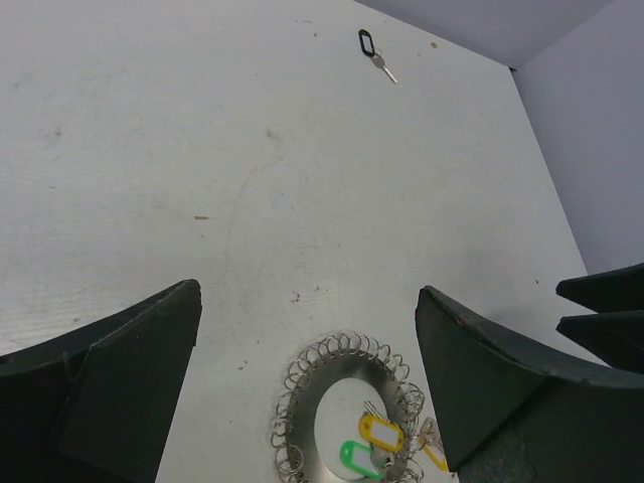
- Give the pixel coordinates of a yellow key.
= (380,434)
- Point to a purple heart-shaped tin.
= Not visible
